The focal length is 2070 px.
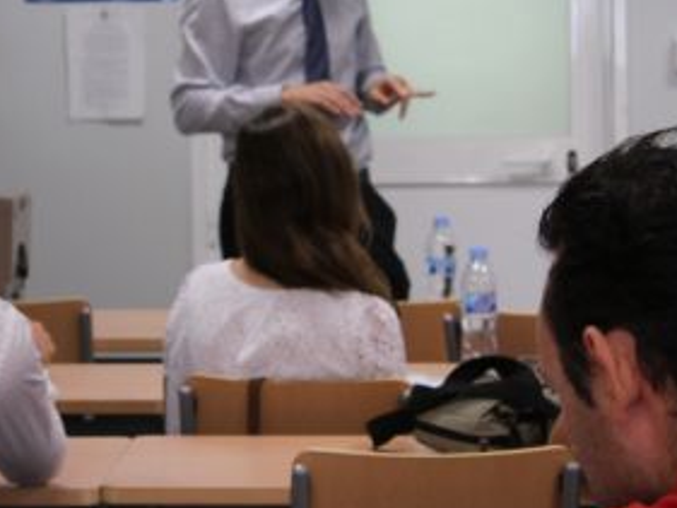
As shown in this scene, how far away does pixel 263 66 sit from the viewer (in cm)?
600

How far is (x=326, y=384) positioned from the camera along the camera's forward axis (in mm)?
3885

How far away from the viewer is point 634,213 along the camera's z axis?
1583 millimetres

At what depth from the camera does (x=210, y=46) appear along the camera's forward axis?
5.98m

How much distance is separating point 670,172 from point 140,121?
247 inches

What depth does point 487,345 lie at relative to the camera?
510cm

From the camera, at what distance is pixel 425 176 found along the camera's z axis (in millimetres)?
7786

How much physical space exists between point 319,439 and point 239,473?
0.40 metres

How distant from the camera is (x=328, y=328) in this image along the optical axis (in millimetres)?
4058

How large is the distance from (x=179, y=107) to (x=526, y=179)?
222 cm

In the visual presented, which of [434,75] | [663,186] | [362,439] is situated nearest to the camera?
[663,186]

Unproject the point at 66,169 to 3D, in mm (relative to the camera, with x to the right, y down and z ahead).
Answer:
(-1034, -320, 7802)

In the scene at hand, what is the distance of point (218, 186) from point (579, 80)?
4.62 ft

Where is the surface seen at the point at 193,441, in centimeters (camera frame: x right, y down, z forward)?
(-26, 34, 375)

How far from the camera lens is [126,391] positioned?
4.44m

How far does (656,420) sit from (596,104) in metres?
6.25

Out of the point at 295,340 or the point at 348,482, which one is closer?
the point at 348,482

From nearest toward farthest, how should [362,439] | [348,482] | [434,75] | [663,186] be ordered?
[663,186] < [348,482] < [362,439] < [434,75]

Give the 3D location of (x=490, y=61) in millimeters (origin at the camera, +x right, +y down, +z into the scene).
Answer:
(567, -721, 7751)

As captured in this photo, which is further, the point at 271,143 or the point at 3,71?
the point at 3,71

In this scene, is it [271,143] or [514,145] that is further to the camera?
[514,145]

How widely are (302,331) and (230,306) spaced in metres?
0.15

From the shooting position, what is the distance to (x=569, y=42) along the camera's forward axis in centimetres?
775
